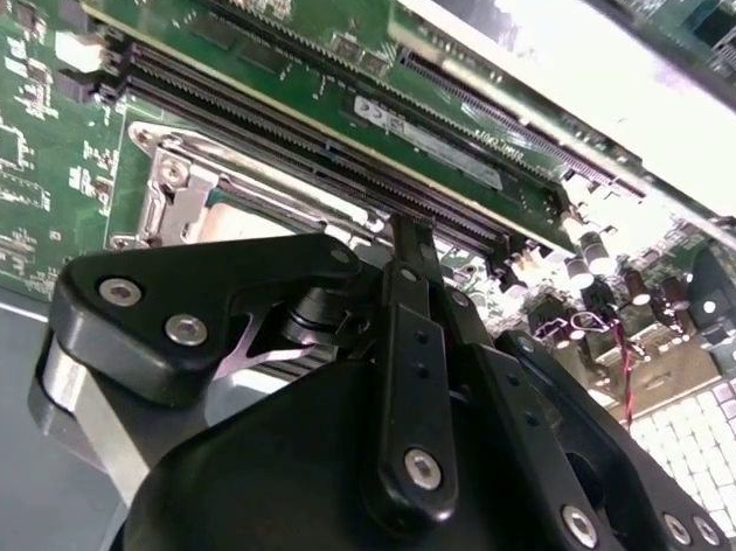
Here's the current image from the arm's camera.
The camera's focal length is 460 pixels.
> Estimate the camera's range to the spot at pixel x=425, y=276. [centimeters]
12.7
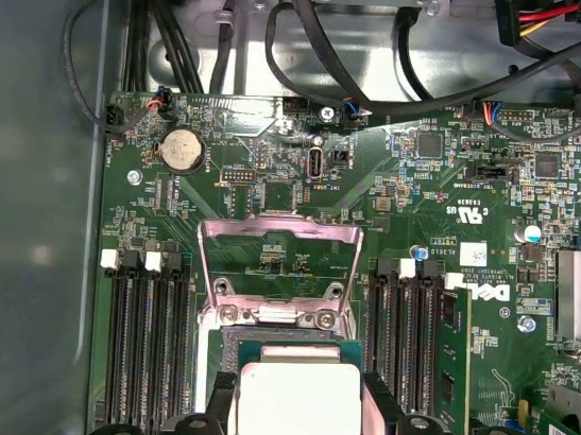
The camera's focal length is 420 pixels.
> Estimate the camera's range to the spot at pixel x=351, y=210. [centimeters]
20.8
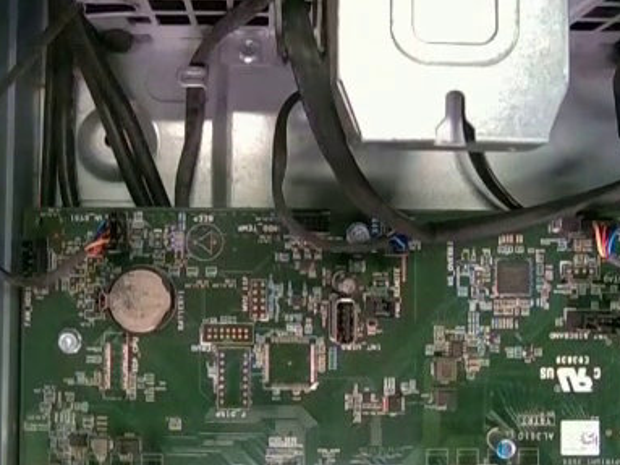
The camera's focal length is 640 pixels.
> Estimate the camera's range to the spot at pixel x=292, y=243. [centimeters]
21.1
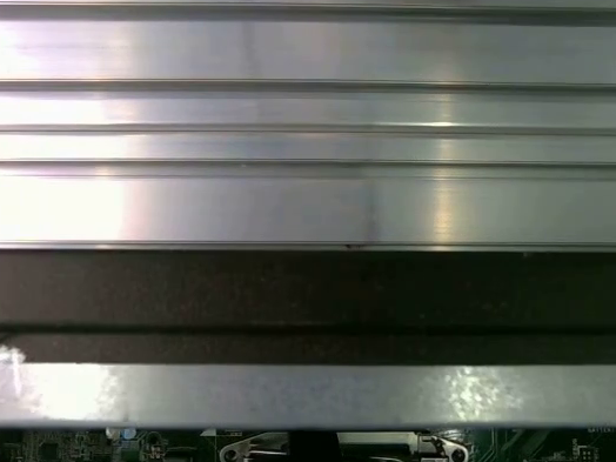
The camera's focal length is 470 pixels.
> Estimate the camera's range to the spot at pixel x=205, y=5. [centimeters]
23.1
